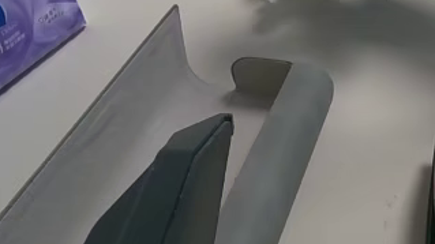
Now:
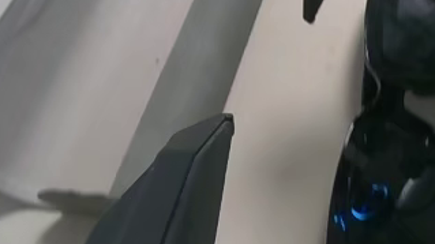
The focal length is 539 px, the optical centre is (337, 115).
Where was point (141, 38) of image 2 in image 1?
hidden
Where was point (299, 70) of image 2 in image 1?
[355, 220]
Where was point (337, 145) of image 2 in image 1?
out of view
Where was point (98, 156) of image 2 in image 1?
out of view
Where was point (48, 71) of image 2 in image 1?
[93, 191]
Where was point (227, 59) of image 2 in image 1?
[284, 201]
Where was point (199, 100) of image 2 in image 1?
out of view
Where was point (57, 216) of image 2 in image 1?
out of view
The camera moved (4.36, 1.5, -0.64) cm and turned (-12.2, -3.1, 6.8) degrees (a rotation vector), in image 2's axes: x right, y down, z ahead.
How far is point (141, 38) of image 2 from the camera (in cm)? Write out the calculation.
In image 1: hidden, so can't triangulate
Depth by eye ≈ 29.0 cm
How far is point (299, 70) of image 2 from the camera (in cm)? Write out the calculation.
In image 1: (355, 220)
Lens distortion: small
Corrected for the turn = (355, 220) rotated by (12.2, 3.1, -6.8) degrees = (389, 100)
Parallax in x = 389 - 299 = 90 px
Pixels from centre = 389 - 337 = 52 px
Depth = (focal length · move right - pixels from centre · move ahead) / parallax = (539 · 4.36 - 52 · (-0.64)) / 90 = (2350.04 - (-33.28)) / 90 = 2383.32 / 90 = 26.5 cm
